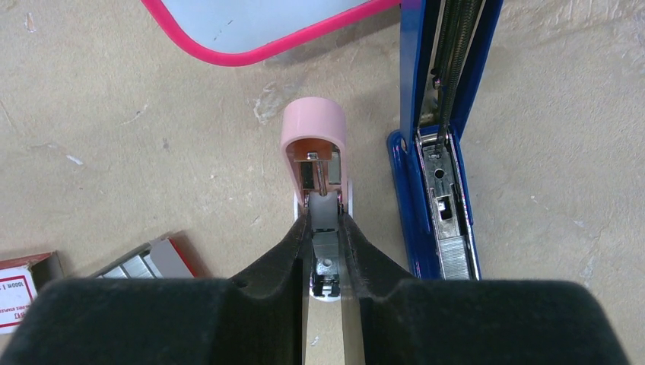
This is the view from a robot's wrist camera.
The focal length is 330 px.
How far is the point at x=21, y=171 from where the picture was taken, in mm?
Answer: 182 mm
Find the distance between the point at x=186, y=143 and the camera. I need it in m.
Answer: 0.175 m
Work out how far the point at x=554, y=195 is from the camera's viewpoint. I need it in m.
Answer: 0.169 m
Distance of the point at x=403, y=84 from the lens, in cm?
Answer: 12.1 cm
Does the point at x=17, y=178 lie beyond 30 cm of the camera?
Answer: No
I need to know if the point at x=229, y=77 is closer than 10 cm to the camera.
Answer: No
